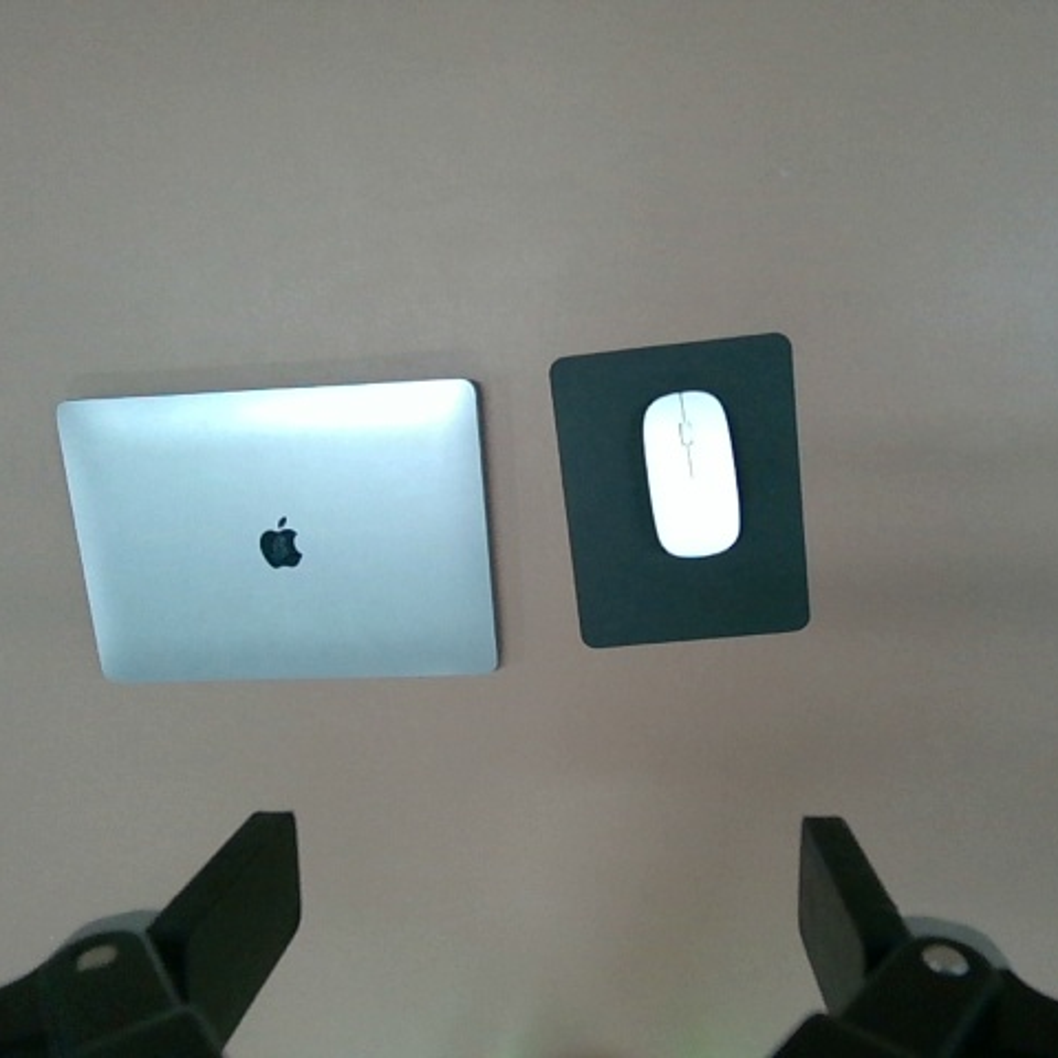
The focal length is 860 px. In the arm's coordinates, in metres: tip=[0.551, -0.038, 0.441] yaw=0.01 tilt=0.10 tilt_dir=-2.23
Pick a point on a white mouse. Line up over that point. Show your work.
White mouse: at (691, 463)
Spot straight below the gripper: (625, 522)
Error right in the image ≈ 0.045 m
Error up in the image ≈ 0.043 m
Image right, in the arm's axes = (cos(yaw), sin(yaw)) = (cos(0.01), sin(0.01)) = (1.000, 0.010)
Image up, in the arm's axes = (-sin(yaw), cos(yaw)) = (-0.010, 1.000)
Move = error right × image right + error up × image up = 0.045 × (1.000, 0.010) + 0.043 × (-0.010, 1.000) = (0.045, 0.043) m
Goal = tip + move = (0.551, -0.038) + (0.045, 0.043) = (0.596, 0.005) m
Length of the move = √(0.045² + 0.043²) = 0.062 m
Lined up already (within 0.02 m)? 0.062 ≥ 0.02, so no
